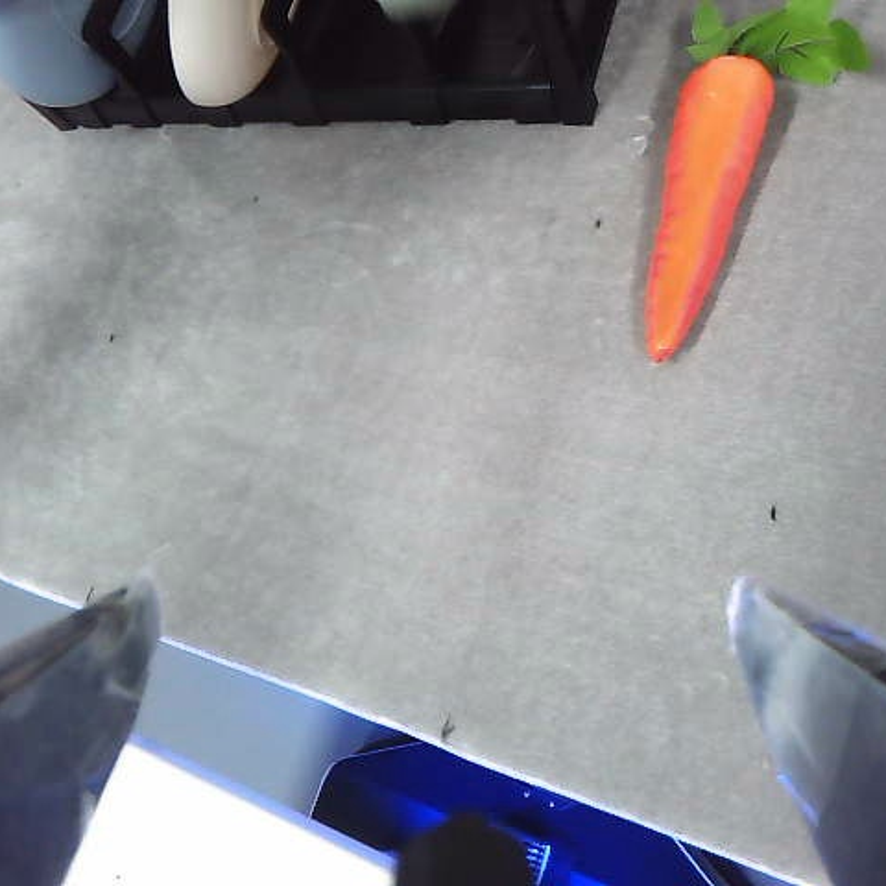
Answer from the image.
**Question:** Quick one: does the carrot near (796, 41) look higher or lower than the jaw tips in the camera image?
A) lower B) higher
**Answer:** B) higher

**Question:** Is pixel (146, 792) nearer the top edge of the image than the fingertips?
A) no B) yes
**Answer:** A) no

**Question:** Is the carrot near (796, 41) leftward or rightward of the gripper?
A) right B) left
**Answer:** A) right

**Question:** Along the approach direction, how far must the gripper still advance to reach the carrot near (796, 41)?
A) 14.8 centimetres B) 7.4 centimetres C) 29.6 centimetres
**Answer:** C) 29.6 centimetres

